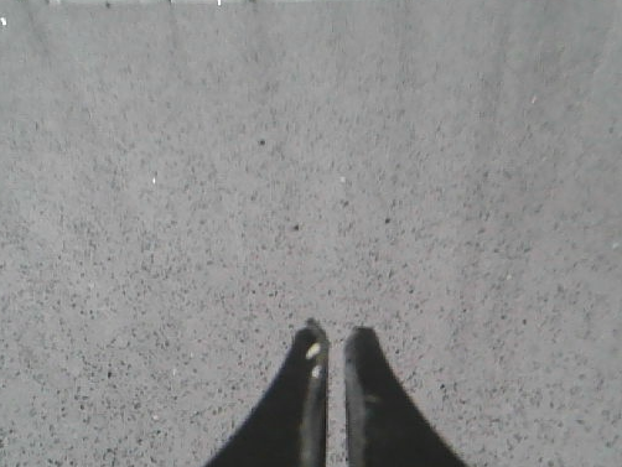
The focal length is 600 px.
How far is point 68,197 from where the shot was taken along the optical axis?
43.7cm

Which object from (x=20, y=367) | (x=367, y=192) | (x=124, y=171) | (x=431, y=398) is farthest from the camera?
(x=124, y=171)

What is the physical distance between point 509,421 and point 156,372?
18.6 centimetres

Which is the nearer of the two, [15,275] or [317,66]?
[15,275]

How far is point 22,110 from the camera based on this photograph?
0.514 m

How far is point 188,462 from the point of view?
30.4 cm

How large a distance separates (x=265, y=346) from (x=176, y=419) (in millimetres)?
59

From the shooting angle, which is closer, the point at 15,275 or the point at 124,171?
the point at 15,275

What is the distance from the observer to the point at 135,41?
1.869ft

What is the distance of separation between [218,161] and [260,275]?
0.376 ft

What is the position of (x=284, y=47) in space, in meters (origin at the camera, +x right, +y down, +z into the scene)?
(-0.024, -0.167, 0.540)

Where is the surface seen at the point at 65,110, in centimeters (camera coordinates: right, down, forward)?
(-20.3, -10.2, 50.8)

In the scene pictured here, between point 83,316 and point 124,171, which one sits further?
point 124,171

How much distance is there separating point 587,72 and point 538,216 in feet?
0.543

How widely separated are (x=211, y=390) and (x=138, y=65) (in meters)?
0.333

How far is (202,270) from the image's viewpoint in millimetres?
381

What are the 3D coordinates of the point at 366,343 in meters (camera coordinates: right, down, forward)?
(0.009, 0.018, 0.102)

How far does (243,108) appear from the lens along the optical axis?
0.487 meters

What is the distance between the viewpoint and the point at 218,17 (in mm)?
584

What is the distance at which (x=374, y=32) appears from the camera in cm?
54.0

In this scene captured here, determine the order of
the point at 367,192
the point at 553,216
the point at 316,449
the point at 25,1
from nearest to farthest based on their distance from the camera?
the point at 316,449 < the point at 553,216 < the point at 367,192 < the point at 25,1

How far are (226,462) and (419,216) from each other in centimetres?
33.1

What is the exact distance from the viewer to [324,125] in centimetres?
46.3
